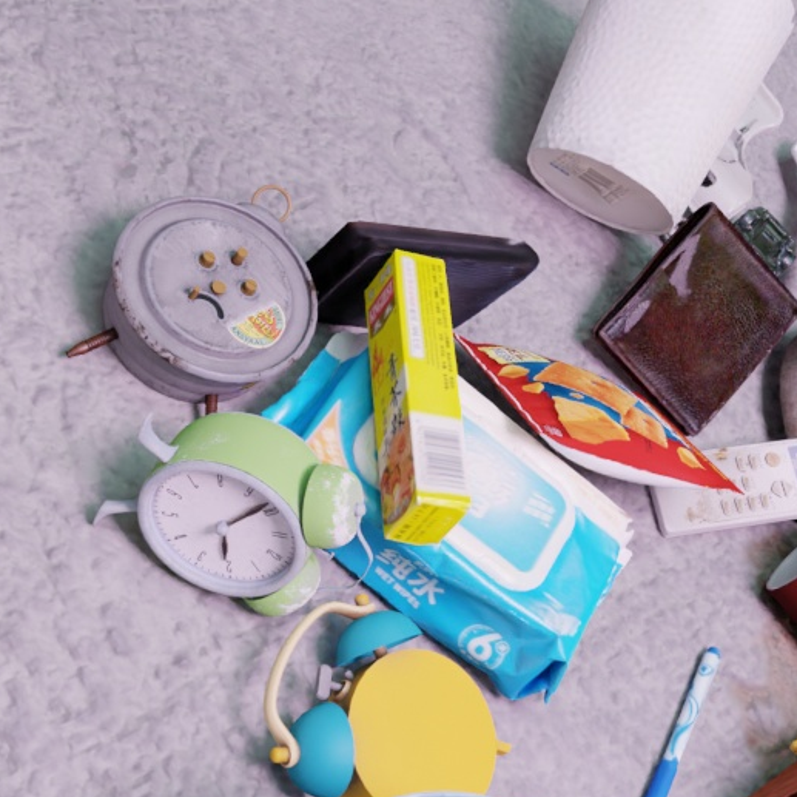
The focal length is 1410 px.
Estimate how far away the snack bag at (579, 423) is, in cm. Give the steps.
Edges: (456, 349), (738, 490)
True size ≈ 18.0 cm
Apparent size = √((738 − 456)² + (490 − 349)²) = 315 px
Distance from the camera = focal length × true size ÷ apparent size = 1410 × 18.0 ÷ 315 = 80.6 cm
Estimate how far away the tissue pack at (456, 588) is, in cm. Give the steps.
Edges: (284, 393), (583, 635)
True size ≈ 20.0 cm
Apparent size = √((583 − 284)² + (635 − 393)²) = 385 px
Distance from the camera = focal length × true size ÷ apparent size = 1410 × 20.0 ÷ 385 = 73.2 cm
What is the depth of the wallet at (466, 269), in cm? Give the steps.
Edges: (307, 265), (537, 265)
True size ≈ 12.6 cm
Apparent size = 537 − 307 = 230 px
Distance from the camera = focal length × true size ÷ apparent size = 1410 × 12.6 ÷ 230 = 77.2 cm
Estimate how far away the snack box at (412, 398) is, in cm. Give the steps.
Edges: (401, 249), (429, 543)
True size ≈ 14.4 cm
Apparent size = √((429 − 401)² + (543 − 249)²) = 295 px
Distance from the camera = focal length × true size ÷ apparent size = 1410 × 14.4 ÷ 295 = 68.8 cm
